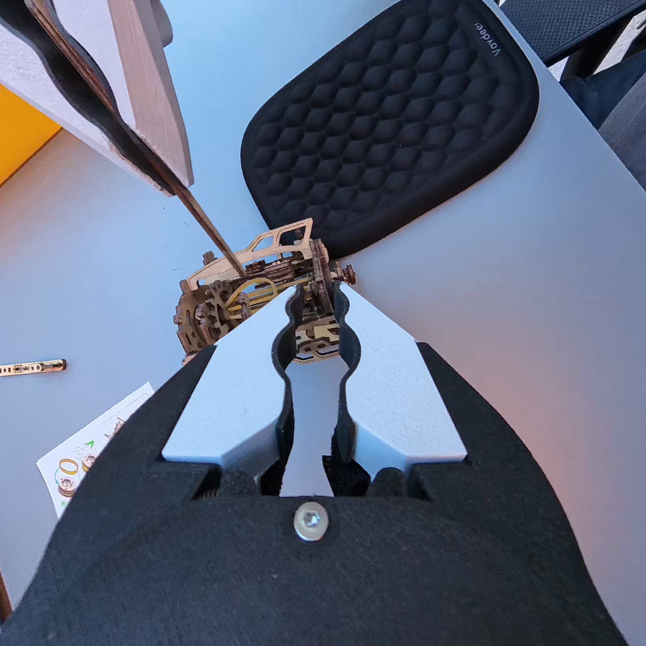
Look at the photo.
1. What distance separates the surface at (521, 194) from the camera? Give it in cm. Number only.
18.1
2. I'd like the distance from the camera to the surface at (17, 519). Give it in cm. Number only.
27.7
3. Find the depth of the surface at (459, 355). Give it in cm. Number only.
18.9
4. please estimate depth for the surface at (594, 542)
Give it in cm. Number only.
17.2
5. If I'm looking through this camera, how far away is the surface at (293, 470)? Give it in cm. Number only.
21.4
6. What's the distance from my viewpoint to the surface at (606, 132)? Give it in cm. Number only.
24.8
